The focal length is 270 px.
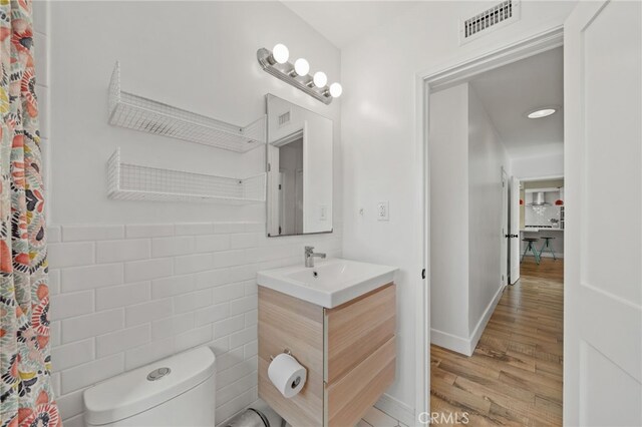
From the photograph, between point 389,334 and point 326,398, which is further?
point 389,334

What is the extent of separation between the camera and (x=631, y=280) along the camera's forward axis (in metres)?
0.77

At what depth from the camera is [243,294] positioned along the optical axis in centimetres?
139

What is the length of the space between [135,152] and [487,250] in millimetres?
3493

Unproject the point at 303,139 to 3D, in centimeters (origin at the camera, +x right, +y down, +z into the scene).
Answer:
(-11, -47, 171)

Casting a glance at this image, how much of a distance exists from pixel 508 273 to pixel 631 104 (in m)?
4.82

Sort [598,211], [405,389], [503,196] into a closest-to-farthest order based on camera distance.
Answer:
1. [598,211]
2. [405,389]
3. [503,196]

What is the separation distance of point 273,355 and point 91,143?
119 centimetres

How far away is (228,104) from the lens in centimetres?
136

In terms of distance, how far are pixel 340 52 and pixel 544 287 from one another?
506 centimetres

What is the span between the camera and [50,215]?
87cm

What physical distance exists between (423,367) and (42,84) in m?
2.11

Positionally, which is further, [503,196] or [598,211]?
[503,196]

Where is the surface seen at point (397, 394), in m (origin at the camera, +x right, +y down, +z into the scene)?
(0.48, 1.12, 1.66)

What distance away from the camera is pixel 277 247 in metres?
1.56

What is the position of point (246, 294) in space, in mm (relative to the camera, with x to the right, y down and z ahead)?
(-391, 423, 1401)

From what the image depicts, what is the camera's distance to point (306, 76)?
5.49 feet

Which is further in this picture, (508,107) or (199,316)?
(508,107)

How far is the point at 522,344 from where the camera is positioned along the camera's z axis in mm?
2549

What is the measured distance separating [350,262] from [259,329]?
0.69 m

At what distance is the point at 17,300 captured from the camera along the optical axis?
0.68m

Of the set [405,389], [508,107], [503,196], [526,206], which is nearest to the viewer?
[405,389]

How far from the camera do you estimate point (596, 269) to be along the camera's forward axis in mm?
916
